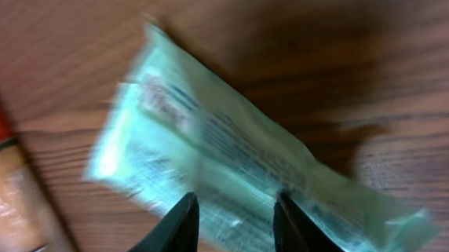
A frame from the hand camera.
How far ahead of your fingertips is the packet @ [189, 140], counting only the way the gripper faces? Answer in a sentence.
Only counting the approach direction, the packet @ [189, 140] is forward of the fingertip plane by 4.1 centimetres.
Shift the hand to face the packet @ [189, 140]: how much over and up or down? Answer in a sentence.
Lining the jaws up with the packet @ [189, 140] requires a translation of 2.4 centimetres to the left and 0.5 centimetres up.
